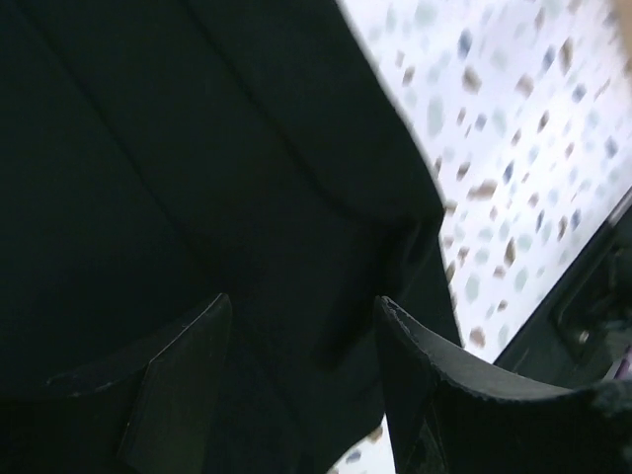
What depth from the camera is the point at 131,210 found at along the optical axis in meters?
0.180

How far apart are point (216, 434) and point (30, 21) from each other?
211 millimetres

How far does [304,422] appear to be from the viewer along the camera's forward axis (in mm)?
232

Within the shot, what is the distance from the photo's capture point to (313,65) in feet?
0.720

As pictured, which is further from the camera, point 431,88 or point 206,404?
point 431,88

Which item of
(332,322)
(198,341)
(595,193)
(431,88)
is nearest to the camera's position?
(198,341)

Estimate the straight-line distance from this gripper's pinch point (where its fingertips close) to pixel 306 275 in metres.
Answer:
0.079

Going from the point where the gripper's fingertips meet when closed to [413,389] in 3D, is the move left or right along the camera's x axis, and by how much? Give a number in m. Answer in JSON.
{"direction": "right", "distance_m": 0.029}

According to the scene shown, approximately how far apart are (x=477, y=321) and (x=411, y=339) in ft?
0.753

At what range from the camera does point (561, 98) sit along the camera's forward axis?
0.335 m

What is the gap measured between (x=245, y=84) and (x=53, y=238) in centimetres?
11.8

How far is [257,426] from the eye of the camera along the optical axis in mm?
217

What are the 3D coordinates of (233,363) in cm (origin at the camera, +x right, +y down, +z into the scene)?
(-4.8, 6.7, 20.9)

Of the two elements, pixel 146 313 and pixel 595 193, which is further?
pixel 595 193

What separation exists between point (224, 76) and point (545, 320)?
326 mm

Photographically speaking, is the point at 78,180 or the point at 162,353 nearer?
the point at 162,353

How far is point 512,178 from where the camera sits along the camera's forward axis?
0.311 metres

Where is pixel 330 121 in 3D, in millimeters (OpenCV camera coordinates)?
(5, -69, 226)

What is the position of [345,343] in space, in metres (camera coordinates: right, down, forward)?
(0.014, 0.065, 0.242)

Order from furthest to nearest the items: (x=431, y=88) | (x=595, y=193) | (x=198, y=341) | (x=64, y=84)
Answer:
(x=595, y=193)
(x=431, y=88)
(x=64, y=84)
(x=198, y=341)

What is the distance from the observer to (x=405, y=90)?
0.256m

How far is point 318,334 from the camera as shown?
233 millimetres

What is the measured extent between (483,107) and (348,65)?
12.3cm

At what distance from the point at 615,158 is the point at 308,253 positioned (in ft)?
1.150

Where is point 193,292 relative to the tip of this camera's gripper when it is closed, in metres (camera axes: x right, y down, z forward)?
(-0.058, 0.002, 0.049)

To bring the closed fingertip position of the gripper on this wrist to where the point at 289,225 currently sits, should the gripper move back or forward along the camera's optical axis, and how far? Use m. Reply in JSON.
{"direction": "forward", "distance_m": 0.071}

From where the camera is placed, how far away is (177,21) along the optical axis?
0.607ft
